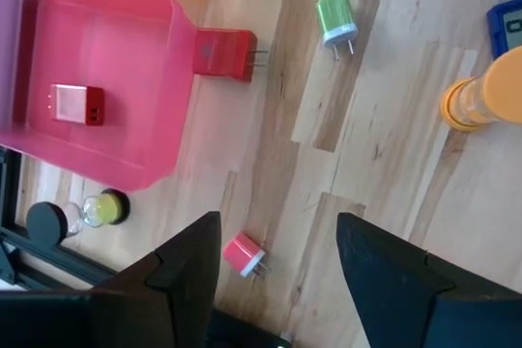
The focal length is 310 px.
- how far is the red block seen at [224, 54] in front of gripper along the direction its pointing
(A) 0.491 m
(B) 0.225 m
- (B) 0.225 m
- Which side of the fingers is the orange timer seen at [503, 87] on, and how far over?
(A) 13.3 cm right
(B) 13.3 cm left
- (A) 13.3 cm right
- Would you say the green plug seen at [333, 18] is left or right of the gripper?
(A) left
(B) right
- (B) right
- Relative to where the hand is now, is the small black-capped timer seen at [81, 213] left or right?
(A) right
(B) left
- (B) left
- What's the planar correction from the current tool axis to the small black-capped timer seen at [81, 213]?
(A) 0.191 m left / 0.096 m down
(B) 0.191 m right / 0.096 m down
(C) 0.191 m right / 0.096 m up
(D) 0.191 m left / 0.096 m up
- (A) 0.191 m left / 0.096 m down
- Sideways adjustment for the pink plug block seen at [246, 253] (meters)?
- 0.013 m left
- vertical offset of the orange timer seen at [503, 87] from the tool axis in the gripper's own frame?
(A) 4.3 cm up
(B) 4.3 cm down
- (A) 4.3 cm up
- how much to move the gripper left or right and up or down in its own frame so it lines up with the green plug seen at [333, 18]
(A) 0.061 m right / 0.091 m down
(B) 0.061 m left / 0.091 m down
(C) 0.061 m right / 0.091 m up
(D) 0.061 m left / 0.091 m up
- (C) 0.061 m right / 0.091 m up
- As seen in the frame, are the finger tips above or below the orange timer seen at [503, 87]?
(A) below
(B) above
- (A) below
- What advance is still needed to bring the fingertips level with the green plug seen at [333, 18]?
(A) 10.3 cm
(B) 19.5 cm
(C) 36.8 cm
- (B) 19.5 cm
